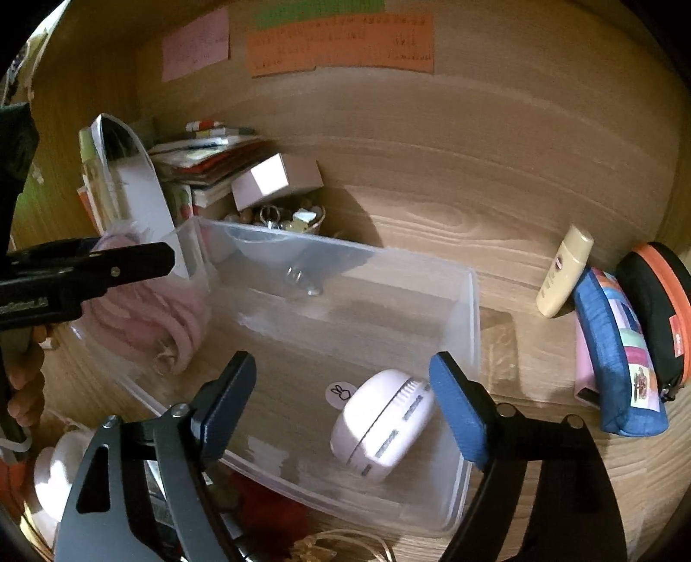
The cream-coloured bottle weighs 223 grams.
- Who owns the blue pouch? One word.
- Unknown
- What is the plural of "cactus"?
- The plural of "cactus" is "cacti" or "cactuses".
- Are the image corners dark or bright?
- The corners are dark, as in a wide-angle lens view.
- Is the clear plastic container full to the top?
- No, the clear container is mostly empty.
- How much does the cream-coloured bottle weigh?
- The cream-coloured bottle weighs 223 grams.
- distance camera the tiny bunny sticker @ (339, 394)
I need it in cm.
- About 18.0 cm.
